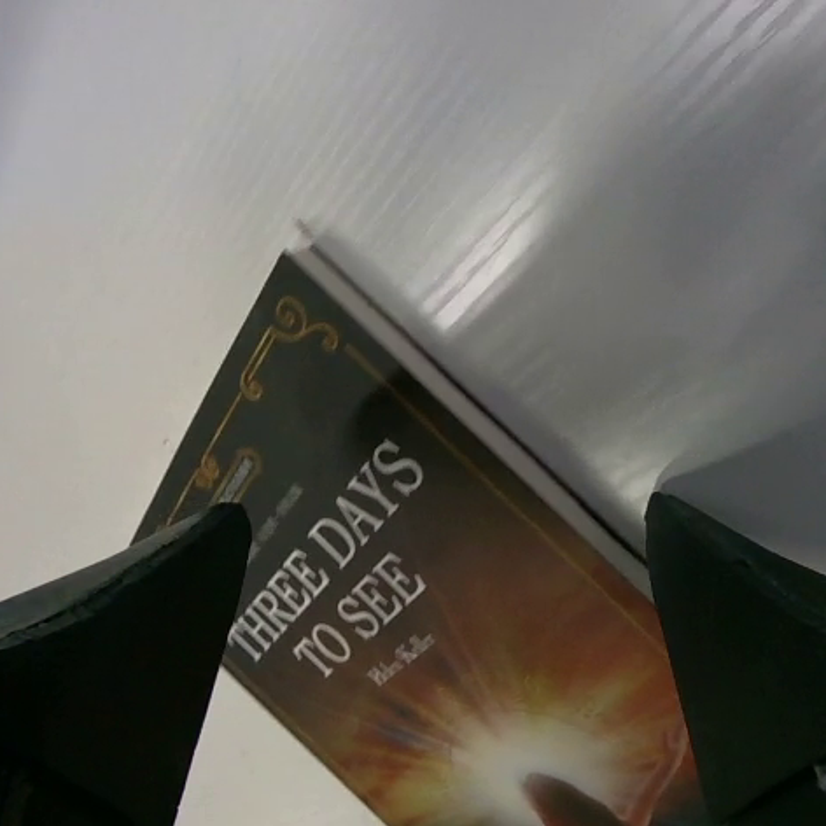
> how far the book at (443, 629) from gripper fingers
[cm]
Around 5 centimeters, I'd say.
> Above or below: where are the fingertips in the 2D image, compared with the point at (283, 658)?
In the 2D image, the fingertips are above the point at (283, 658).
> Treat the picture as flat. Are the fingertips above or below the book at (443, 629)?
In the picture, the fingertips are above the book at (443, 629).
